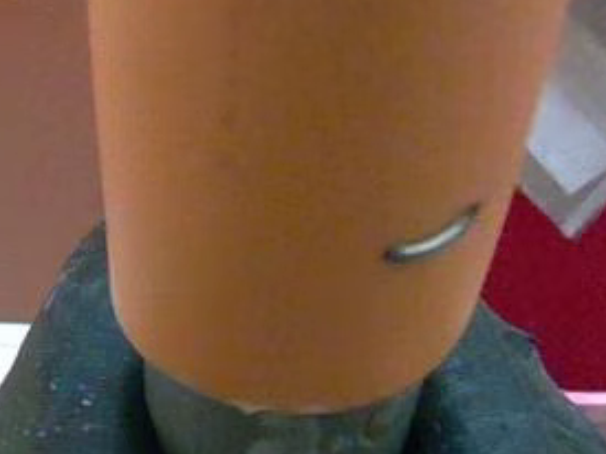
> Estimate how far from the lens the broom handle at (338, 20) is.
Approx. 5.1 centimeters.
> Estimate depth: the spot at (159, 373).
Approx. 6.2 centimeters.
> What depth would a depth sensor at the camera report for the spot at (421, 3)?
Approx. 5.1 centimeters.
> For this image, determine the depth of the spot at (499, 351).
Approx. 7.1 centimeters.
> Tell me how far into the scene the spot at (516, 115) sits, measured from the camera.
Approx. 6.0 centimeters.
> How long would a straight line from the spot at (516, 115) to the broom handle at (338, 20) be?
Approx. 1.5 centimeters.
